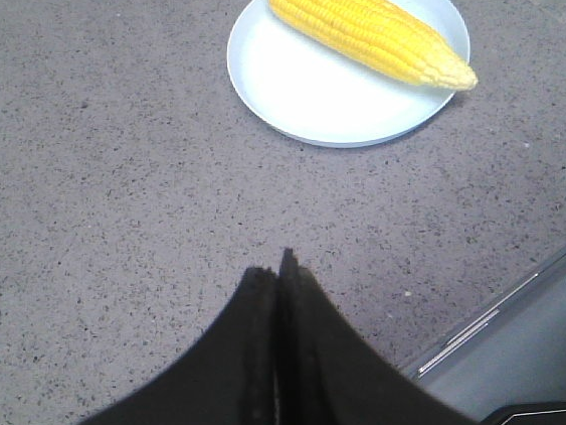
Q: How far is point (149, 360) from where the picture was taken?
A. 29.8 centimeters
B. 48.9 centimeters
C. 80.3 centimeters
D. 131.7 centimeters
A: A
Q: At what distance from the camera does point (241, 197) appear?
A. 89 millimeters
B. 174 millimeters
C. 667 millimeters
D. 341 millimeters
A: D
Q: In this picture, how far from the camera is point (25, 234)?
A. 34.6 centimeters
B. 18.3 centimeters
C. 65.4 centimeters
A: A
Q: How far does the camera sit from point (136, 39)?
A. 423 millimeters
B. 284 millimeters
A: A
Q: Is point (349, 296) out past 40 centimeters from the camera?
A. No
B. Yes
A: A
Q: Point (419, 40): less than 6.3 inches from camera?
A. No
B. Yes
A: A
